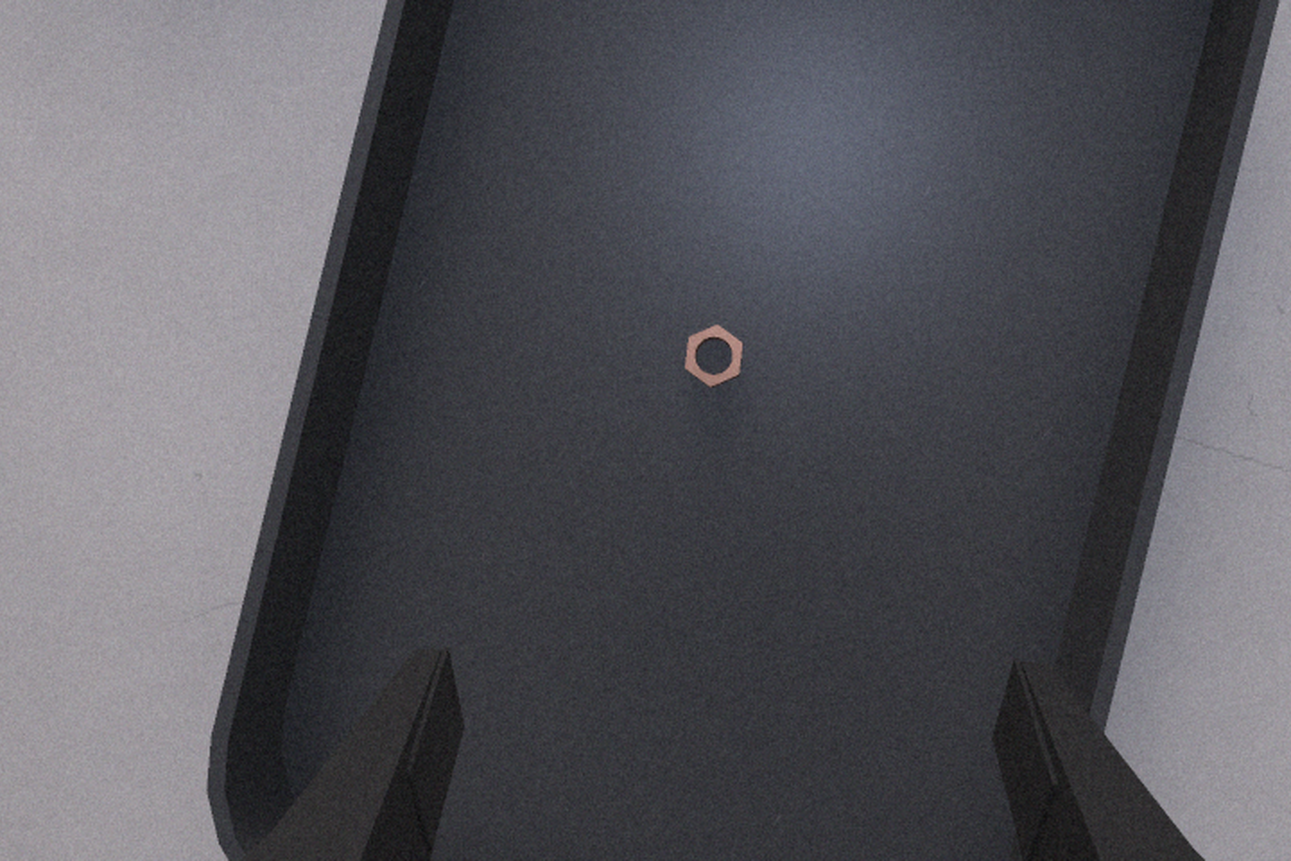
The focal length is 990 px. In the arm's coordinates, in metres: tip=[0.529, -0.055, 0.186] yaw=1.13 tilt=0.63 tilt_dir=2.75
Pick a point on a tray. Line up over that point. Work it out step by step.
Tray: at (780, 512)
Spot straight below the gripper: (736, 568)
Error right in the image ~ 0.011 m
Error up in the image ~ 0.014 m
Image right, in the arm's axes = (cos(yaw), sin(yaw)) = (cos(1.13), sin(1.13)) = (0.427, 0.904)
Image up, in the arm's axes = (-sin(yaw), cos(yaw)) = (-0.904, 0.427)
Move = error right * image right + error up * image up = 0.011 * (0.427, 0.904) + 0.014 * (-0.904, 0.427) = (-0.008, 0.016) m
Goal = tip + move = (0.529, -0.055) + (-0.008, 0.016) = (0.521, -0.039) m
Length of the move = sqrt((-0.008)**2 + 0.016**2) = 0.018 m
Lined up already (within 0.02 m)? 0.018 < 0.02, so yes
